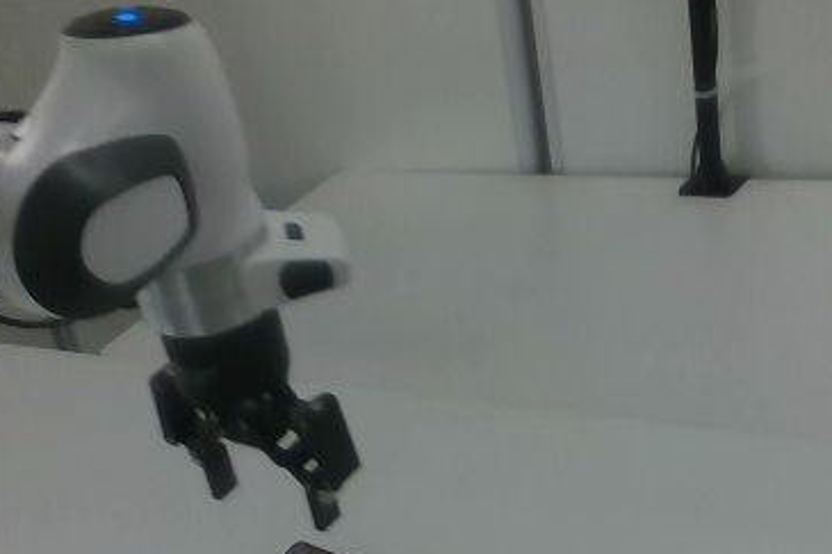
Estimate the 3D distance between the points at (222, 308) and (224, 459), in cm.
18.1
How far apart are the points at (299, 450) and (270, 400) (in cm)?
4.4
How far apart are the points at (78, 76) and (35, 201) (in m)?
0.078
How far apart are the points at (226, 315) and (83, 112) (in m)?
0.152
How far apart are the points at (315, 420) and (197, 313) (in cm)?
10.1
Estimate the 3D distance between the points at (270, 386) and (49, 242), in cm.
20.4
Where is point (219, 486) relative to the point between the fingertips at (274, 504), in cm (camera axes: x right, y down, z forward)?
-4.0, -1.2, 1.4
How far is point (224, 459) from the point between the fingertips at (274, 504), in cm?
4.9
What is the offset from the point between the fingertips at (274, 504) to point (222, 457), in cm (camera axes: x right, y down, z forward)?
-3.7, -3.3, 0.8
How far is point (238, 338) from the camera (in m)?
0.829
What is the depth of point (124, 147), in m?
0.711
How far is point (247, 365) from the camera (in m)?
0.842
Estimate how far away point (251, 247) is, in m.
0.804
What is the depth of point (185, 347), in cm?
83.2
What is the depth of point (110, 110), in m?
0.710
